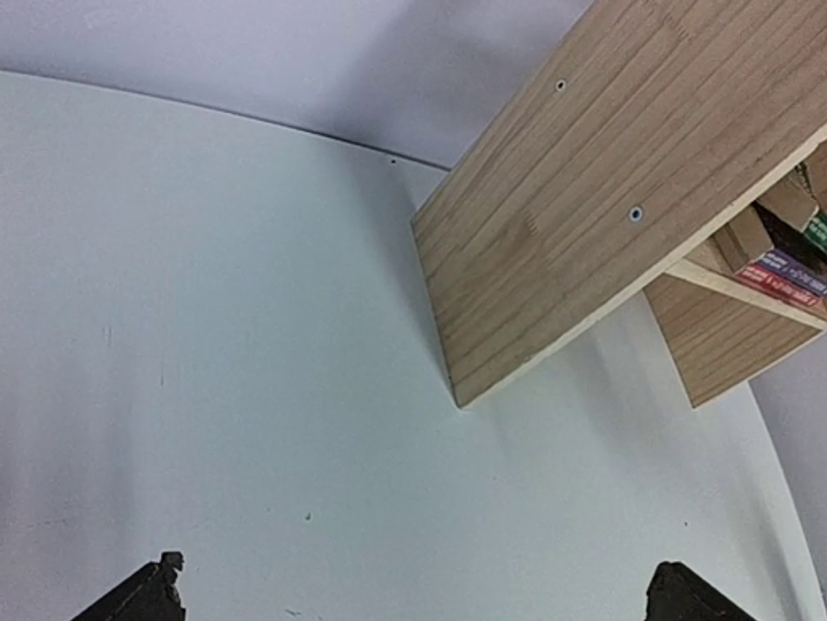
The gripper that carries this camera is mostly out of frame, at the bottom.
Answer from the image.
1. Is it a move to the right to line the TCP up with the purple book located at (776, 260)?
yes
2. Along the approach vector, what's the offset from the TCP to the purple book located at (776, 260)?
~26.0 cm
